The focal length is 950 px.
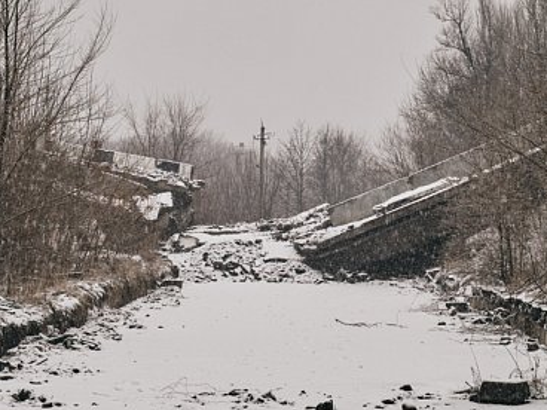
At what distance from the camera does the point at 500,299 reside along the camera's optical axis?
1453 centimetres

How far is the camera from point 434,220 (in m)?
22.6

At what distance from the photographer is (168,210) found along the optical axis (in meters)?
30.2

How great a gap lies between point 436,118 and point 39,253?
96.3 feet

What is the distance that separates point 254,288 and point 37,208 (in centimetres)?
791

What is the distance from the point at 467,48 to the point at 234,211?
80.1 feet

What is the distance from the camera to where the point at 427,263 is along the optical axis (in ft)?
76.9

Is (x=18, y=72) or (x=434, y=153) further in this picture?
(x=434, y=153)

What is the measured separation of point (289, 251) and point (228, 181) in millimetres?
39185

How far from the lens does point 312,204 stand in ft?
232

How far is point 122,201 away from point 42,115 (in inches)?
202

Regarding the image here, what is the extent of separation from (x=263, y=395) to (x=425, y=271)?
15.3m

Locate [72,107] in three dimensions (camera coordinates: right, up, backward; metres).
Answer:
(-3.06, 1.49, -14.40)

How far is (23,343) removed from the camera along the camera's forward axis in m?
10.3

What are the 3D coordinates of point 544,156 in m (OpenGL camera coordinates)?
(3.81, 0.68, -13.27)

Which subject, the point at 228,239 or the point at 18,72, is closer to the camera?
the point at 18,72

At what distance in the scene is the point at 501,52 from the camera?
38.3m

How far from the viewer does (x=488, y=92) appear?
101ft

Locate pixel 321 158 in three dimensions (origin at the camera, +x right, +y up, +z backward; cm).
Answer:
(359, 350, -7021)

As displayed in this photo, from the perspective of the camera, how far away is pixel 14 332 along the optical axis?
33.2 ft
